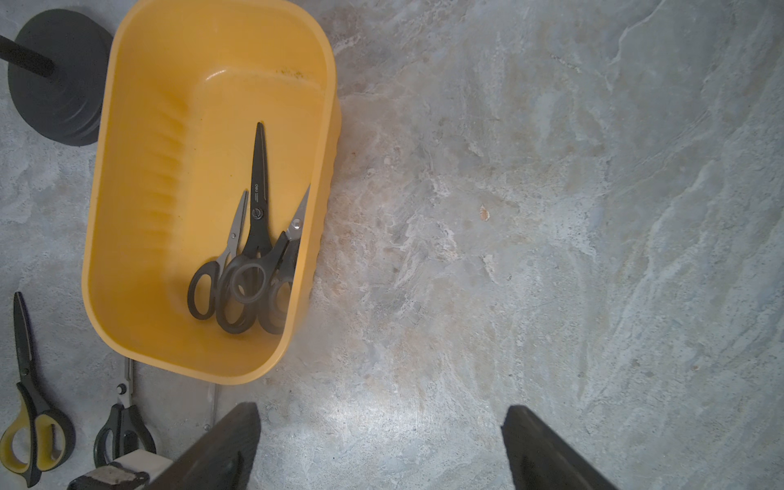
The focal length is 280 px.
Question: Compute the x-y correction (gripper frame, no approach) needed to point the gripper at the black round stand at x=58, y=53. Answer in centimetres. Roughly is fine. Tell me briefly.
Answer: Go 30 centimetres to the left and 13 centimetres up.

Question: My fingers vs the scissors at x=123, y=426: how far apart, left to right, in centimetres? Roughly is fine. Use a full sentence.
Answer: The left/right displacement of the scissors at x=123, y=426 relative to the tool tip is 26 centimetres to the left.

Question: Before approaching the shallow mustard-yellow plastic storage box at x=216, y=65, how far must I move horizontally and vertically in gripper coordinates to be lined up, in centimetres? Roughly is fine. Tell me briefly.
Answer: Go 15 centimetres to the left and 12 centimetres up.

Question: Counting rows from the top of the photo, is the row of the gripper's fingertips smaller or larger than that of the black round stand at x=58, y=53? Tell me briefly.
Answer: The row number is larger for the gripper's fingertips.

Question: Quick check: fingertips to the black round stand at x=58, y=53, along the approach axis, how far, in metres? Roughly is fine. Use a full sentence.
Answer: Only counting the approach direction, the black round stand at x=58, y=53 is forward of the fingertip plane by 0.24 metres.

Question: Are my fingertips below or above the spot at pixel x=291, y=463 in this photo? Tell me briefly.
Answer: In the photo, the fingertips are above the spot at pixel x=291, y=463.

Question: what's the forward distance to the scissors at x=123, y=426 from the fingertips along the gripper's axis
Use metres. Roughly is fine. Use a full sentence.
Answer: In the gripper's forward direction, the gap from the tips to the scissors at x=123, y=426 measures 0.11 metres.

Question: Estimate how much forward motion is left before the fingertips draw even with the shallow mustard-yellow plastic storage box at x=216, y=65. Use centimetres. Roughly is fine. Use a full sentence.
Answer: Counting only the direction the gripper points, the shallow mustard-yellow plastic storage box at x=216, y=65 is ahead of the jaw tips by 23 centimetres.

